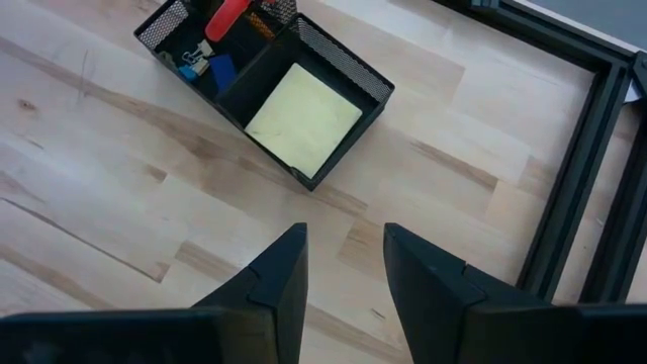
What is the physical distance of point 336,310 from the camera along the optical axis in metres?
0.285

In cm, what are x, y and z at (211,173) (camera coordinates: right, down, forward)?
(-10.2, -0.6, 30.3)

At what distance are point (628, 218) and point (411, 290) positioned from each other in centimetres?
31.4

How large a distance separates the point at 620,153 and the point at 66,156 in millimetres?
521

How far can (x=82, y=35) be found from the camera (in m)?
0.325

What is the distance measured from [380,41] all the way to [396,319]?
0.260 meters

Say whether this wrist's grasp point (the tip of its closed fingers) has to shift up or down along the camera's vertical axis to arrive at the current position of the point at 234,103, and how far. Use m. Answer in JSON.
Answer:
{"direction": "up", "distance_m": 0.084}

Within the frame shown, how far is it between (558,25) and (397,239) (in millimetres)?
336

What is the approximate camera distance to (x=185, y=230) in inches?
11.61

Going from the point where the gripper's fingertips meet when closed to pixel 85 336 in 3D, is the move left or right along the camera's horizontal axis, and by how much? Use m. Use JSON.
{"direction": "left", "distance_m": 0.035}

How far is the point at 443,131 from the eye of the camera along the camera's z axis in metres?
0.311

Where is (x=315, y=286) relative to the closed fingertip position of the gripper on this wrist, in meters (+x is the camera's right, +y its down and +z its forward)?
(-0.016, 0.075, 0.179)

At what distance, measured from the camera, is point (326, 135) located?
0.972 feet

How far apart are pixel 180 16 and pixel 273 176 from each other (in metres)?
0.175

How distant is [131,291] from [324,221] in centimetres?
17.9

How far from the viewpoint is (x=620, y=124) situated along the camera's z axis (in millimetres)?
311

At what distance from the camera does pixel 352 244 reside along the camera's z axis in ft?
0.965

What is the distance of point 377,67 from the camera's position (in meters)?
0.321

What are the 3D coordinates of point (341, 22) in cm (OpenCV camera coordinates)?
(1.9, -15.7, 32.8)

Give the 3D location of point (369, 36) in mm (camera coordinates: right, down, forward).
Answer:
(47, -142, 326)

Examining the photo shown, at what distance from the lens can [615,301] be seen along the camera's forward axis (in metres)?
0.270

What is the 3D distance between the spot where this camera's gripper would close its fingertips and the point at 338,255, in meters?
0.190
